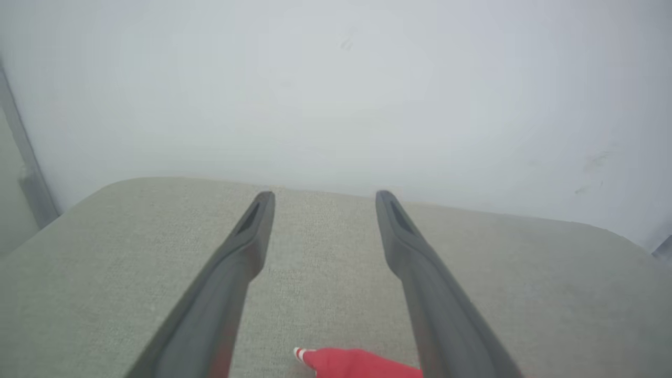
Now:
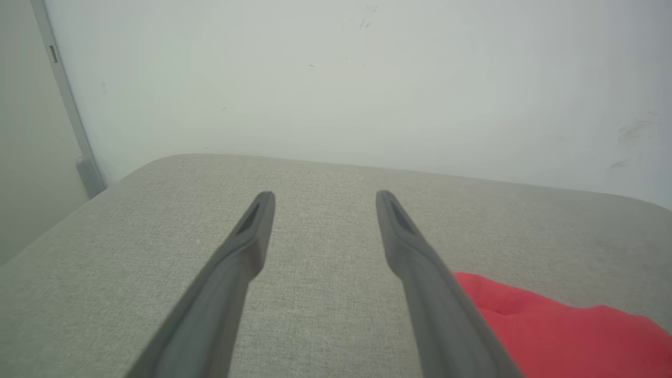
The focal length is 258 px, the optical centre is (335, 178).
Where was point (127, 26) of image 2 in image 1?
[80, 30]
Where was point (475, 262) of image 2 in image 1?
hidden
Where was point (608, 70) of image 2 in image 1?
[579, 104]
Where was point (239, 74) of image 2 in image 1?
[208, 89]
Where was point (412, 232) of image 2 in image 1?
on the gripper
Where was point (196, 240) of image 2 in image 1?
[150, 306]
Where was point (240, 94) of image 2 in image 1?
[209, 110]
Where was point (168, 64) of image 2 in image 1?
[127, 74]
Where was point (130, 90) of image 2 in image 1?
[83, 99]
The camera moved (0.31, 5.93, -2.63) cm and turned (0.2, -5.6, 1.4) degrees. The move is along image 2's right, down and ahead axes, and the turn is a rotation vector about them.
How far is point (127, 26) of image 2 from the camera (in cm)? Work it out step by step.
Match in image 1: (80, 30)
Lens distortion: too large to triangulate
Depth by eye ≈ 54.7 cm
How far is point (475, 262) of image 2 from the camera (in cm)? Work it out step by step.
Match in image 1: hidden, so can't triangulate
Depth by eye ≈ 28.8 cm
